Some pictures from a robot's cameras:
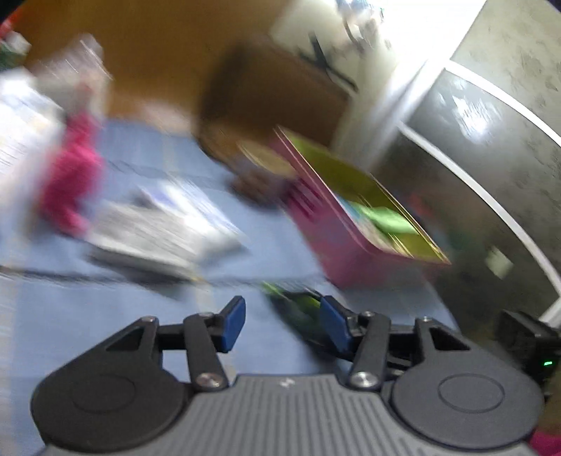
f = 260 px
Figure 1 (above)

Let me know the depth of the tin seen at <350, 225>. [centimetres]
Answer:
29.1 cm
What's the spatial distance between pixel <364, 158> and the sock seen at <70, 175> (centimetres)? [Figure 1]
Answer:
78.1 cm
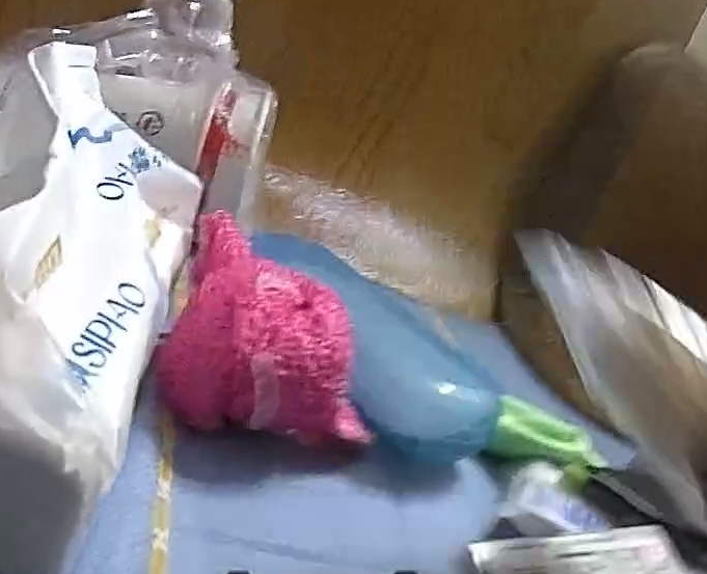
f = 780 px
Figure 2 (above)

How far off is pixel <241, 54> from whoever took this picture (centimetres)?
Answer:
46.5 cm
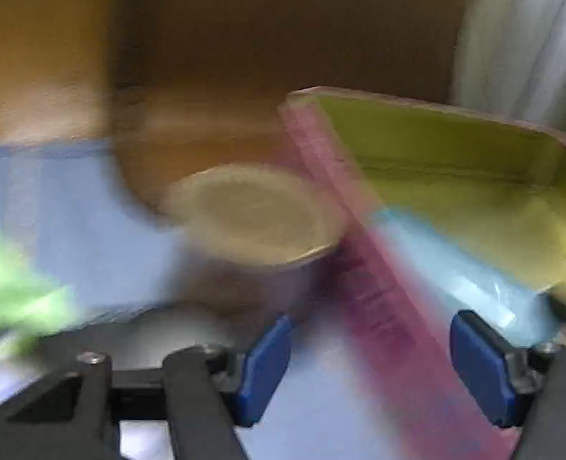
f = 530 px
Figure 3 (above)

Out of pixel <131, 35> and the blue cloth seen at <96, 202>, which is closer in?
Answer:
the blue cloth seen at <96, 202>
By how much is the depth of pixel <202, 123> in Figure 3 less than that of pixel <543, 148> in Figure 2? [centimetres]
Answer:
9.2 cm
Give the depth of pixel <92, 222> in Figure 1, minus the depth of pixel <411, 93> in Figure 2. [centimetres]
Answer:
-32.4 cm
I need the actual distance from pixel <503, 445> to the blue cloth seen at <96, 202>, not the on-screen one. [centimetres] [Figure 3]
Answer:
28.0 cm
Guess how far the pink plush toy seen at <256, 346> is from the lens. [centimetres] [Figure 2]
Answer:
22.7 cm
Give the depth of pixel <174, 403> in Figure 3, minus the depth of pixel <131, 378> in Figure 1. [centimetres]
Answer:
3.0 cm
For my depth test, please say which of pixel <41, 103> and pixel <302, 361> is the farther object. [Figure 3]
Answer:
pixel <41, 103>
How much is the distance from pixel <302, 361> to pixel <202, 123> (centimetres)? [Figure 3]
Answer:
25.0 cm
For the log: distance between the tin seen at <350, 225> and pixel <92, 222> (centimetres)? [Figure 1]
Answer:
26.5 cm
